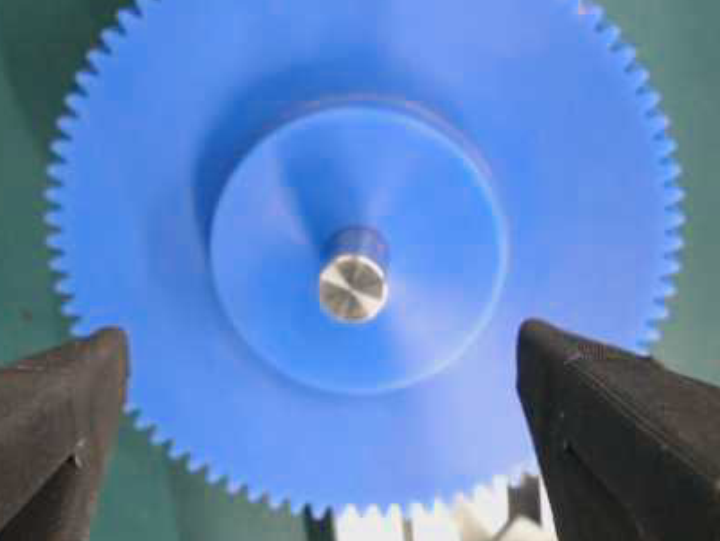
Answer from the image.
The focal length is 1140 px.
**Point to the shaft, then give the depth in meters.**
354,284, 0.194 meters

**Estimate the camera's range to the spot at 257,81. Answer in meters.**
0.211

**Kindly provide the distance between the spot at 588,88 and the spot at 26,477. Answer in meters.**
0.127

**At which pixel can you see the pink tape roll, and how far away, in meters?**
not in frame

